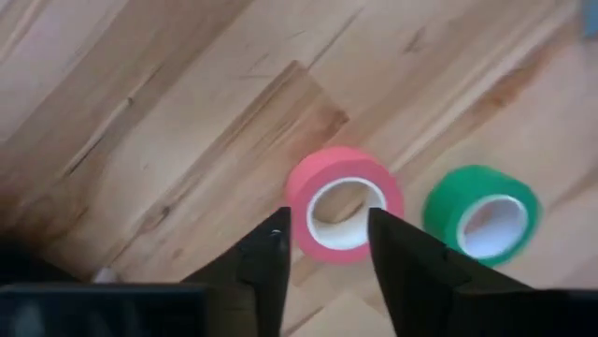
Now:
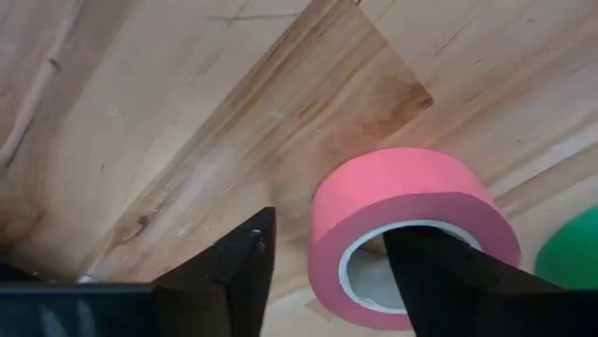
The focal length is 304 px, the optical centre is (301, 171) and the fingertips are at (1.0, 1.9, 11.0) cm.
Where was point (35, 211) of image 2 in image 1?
[80, 208]
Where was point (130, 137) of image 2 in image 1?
[170, 145]
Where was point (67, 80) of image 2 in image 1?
[135, 111]
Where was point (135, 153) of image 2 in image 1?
[171, 156]
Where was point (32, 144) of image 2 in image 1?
[96, 155]
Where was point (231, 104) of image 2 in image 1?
[236, 125]
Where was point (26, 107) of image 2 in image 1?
[101, 128]
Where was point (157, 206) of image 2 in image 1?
[179, 197]
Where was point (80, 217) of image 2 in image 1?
[116, 211]
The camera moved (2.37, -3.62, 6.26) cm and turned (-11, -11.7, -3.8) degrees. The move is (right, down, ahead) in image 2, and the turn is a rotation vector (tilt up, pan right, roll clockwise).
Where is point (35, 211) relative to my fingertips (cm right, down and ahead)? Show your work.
In image 1: (80, 208)
Lens distortion: small
With the camera's turn undone = (80, 208) rotated by (11, 11.7, 3.8) degrees = (164, 137)
Shift in x = 164 - 35 = 129 px
Pixels from centre = 164 - 301 = -137 px
Depth = (focal length * move right - pixels from centre * move ahead) / shift = (304 * 2.37 - (-137) * 6.26) / 129 = (720.48 - (-857.62)) / 129 = 1578.1 / 129 = 12.2 cm
Right of the camera ≈ -10.9 cm
Down from the camera ≈ 1.6 cm
Offset = (right, down, depth) - fingertips = (-10.9, 1.6, 12.2) - (1.0, 1.9, 11.0) = (-11.9, -0.3, 1.2) cm
Would the fingertips close on that exact spot? no
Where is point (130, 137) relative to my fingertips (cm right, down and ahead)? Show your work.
In image 1: (170, 145)
Lens distortion: small
With the camera's turn undone = (170, 145) rotated by (11, 11.7, 3.8) degrees = (239, 81)
Shift in x = 239 - 130 = 109 px
Pixels from centre = 239 - 301 = -62 px
Depth = (focal length * move right - pixels from centre * move ahead) / shift = (304 * 2.37 - (-62) * 6.26) / 109 = (720.48 - (-388.12)) / 109 = 1108.6 / 109 = 10.2 cm
Right of the camera = (x - centre x) * depth / focal length = (130 - 301) * 10.2 / 304 = -5.7 cm
Down from the camera = (y - centre y) * depth / focal length = (137 - 171) * 10.2 / 304 = -1.1 cm
Offset = (right, down, depth) - fingertips = (-5.7, -1.1, 10.2) - (1.0, 1.9, 11.0) = (-6.7, -3.0, -0.8) cm
Would the fingertips close on that exact spot? no
